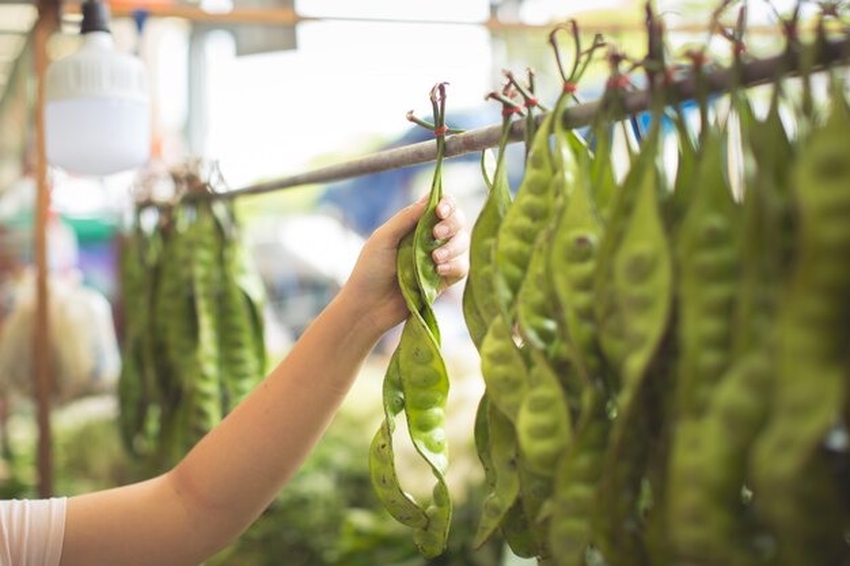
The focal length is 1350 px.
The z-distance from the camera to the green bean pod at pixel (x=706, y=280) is 0.96 metres.
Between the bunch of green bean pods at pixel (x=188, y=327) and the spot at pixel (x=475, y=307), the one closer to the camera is the spot at pixel (x=475, y=307).
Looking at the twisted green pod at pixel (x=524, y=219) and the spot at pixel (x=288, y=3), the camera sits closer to the twisted green pod at pixel (x=524, y=219).
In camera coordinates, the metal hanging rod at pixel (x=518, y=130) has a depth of 1.17 metres.
